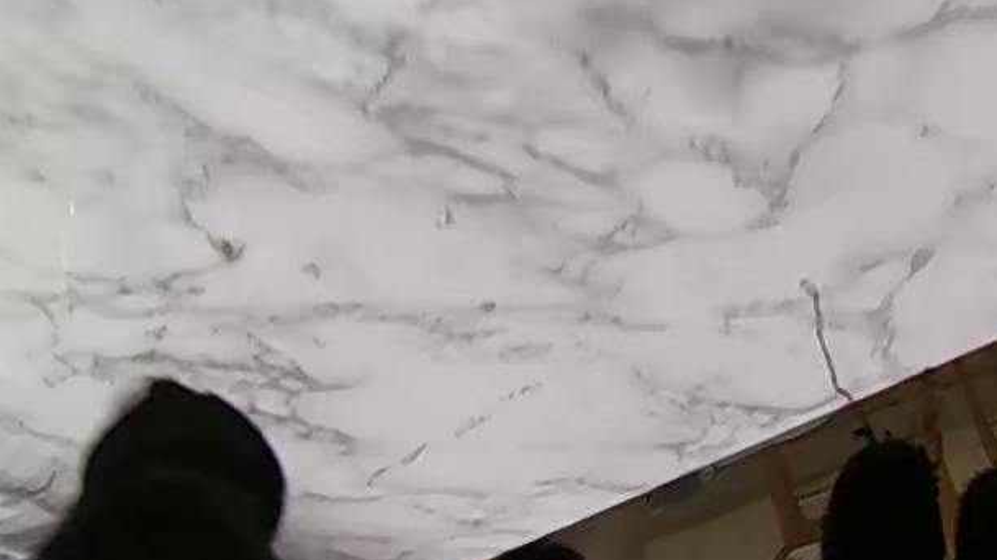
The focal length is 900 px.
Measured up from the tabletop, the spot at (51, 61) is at 0 mm.
